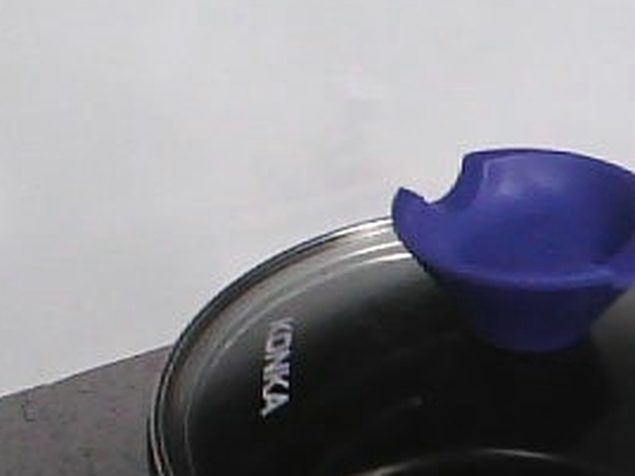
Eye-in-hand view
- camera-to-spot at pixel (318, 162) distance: 21 inches
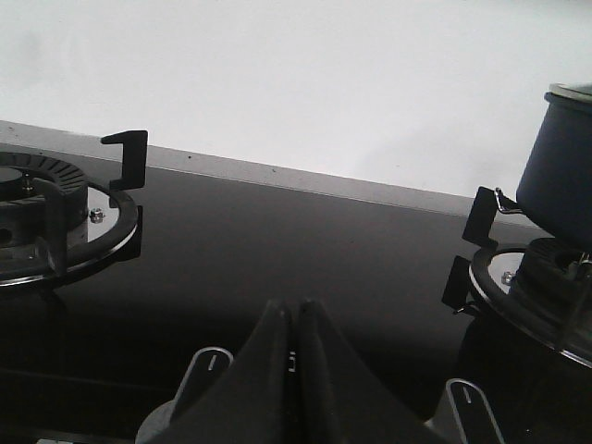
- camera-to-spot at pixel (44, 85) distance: 21 inches
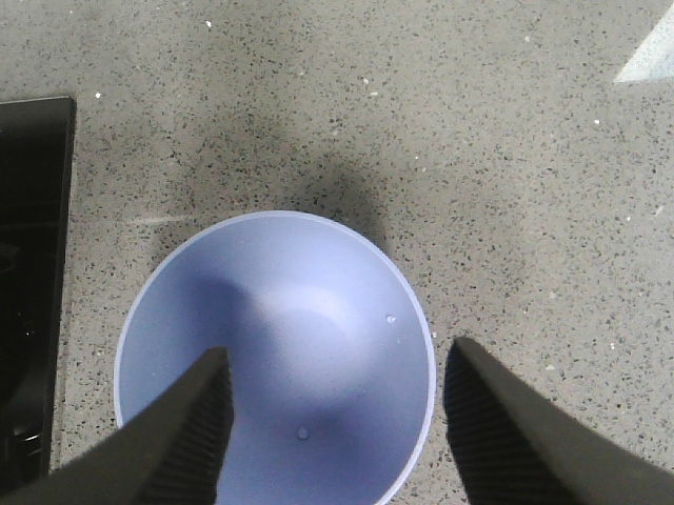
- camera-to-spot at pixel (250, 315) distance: 12 inches
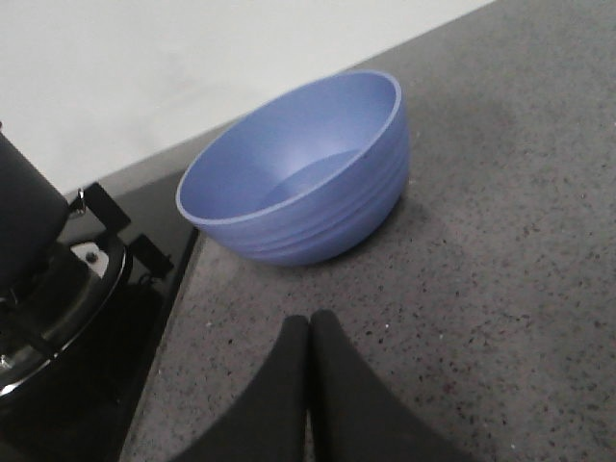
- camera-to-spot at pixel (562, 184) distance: 10 inches
